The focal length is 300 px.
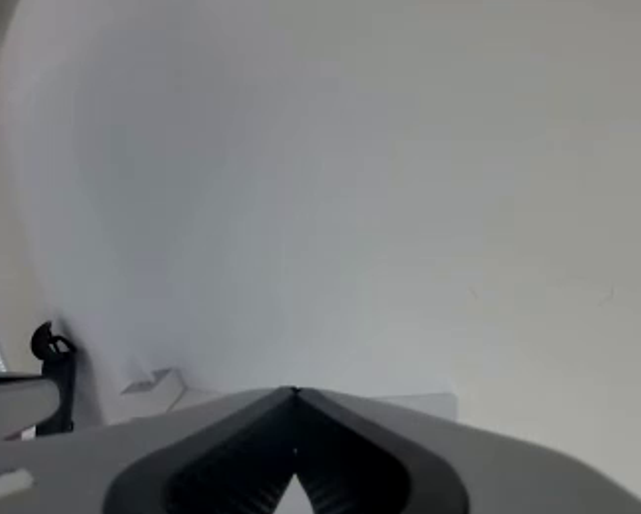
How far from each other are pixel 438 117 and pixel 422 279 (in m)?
0.217

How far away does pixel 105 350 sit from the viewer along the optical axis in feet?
2.833

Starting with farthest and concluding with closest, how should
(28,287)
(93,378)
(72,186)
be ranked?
(28,287) → (93,378) → (72,186)

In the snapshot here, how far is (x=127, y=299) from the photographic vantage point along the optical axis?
0.717 metres

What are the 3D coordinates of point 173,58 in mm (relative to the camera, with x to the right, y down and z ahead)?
(-278, -379, 463)

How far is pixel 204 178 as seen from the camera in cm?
50.7

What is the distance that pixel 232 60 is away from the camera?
0.420 meters

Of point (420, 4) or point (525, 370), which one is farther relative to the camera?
point (525, 370)

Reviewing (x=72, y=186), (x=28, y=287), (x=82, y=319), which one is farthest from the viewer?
(x=28, y=287)

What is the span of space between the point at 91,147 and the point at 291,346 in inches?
28.16

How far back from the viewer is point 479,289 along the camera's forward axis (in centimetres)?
38.1

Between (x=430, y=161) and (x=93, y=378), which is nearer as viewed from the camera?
(x=430, y=161)

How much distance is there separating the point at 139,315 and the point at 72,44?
0.819 m

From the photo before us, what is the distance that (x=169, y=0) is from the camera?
42.9 centimetres

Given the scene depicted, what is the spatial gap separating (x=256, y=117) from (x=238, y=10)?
0.628ft

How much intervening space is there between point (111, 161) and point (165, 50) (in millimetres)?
304

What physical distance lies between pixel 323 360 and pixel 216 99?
491 millimetres

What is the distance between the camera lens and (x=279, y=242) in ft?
1.583

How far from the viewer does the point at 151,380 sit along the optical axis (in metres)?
0.655

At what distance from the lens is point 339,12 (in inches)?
13.44

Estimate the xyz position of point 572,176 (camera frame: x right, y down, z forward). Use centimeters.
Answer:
(30.9, -9.5, 29.8)

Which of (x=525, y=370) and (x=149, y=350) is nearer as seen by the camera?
(x=525, y=370)

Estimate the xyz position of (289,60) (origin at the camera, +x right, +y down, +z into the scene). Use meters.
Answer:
(-0.043, -0.291, 0.388)
